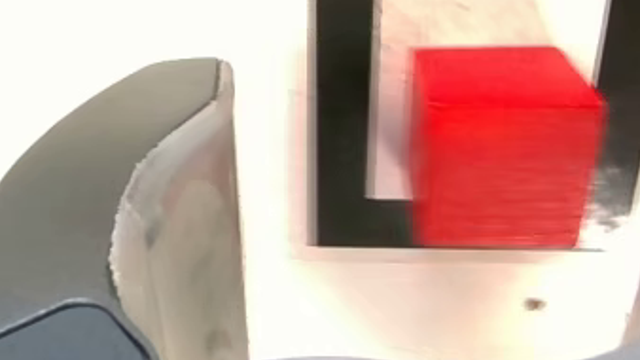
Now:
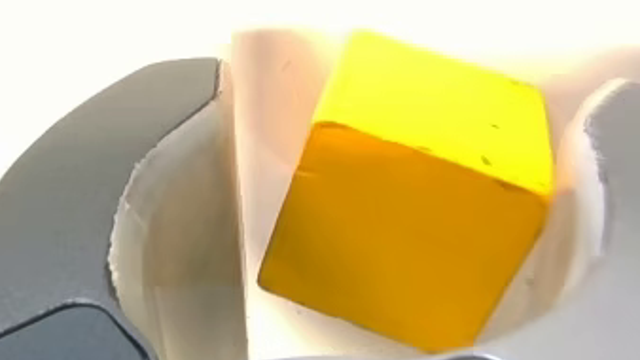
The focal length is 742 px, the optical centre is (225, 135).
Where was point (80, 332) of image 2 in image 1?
on the gripper
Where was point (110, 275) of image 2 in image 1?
on the gripper
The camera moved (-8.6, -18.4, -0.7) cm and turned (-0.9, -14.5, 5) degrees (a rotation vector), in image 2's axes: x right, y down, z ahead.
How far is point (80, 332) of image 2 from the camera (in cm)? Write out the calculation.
In image 1: it moves with the camera, so can't triangulate
Estimated depth ≈ 7.1 cm
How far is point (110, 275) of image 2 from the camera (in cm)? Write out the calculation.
In image 1: it moves with the camera, so can't triangulate
Estimated depth ≈ 7.6 cm
